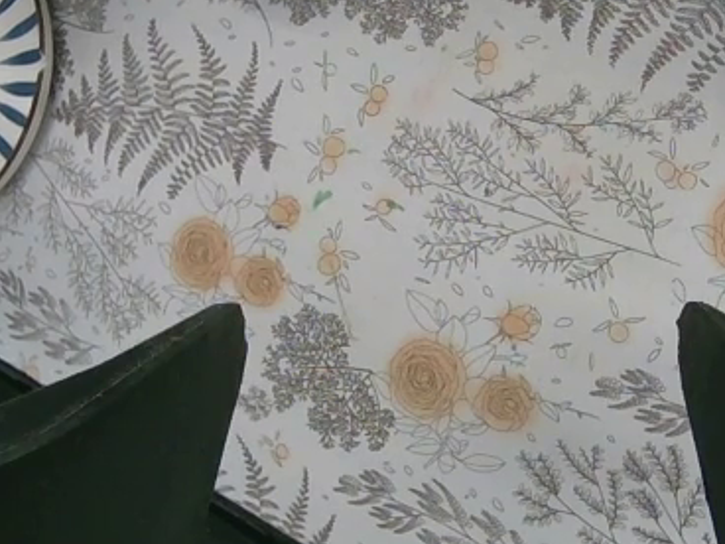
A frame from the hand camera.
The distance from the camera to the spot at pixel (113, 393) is 104 millimetres.
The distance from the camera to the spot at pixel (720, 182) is 327 millimetres.
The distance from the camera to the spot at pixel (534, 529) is 365 millimetres.
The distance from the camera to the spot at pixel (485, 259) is 374 millimetres.
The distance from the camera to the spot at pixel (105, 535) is 100 millimetres.
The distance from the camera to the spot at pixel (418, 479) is 390 millimetres.
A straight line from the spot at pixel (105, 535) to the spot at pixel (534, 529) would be 301 millimetres long.
